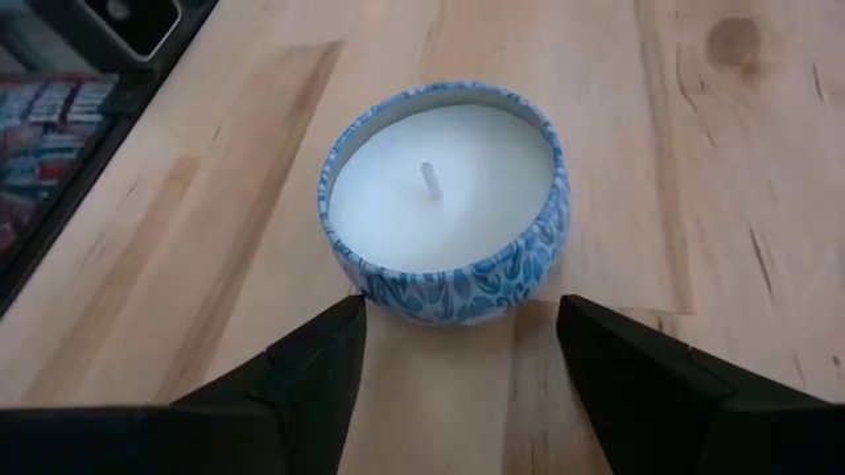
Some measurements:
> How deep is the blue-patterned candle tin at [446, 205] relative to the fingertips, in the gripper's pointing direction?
0.6 centimetres
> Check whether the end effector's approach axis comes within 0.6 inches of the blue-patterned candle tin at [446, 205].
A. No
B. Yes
A. No
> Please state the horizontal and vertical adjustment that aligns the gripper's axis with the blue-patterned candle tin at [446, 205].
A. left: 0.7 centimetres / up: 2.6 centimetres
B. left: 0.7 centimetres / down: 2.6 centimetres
A. left: 0.7 centimetres / up: 2.6 centimetres
